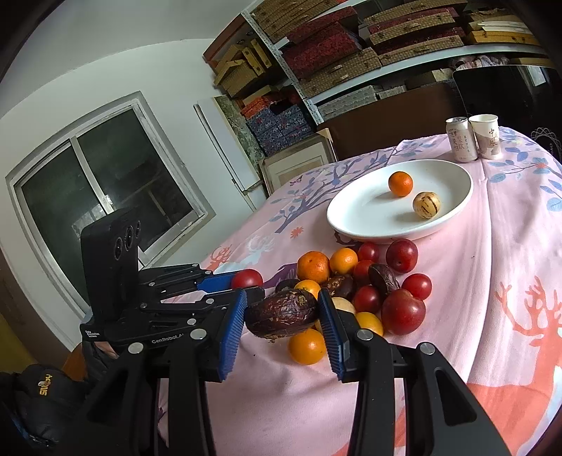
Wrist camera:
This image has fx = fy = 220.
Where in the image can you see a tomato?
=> (247,279)
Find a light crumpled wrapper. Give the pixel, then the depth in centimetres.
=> not in view
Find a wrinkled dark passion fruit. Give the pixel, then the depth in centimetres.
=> (281,313), 10.6 centimetres
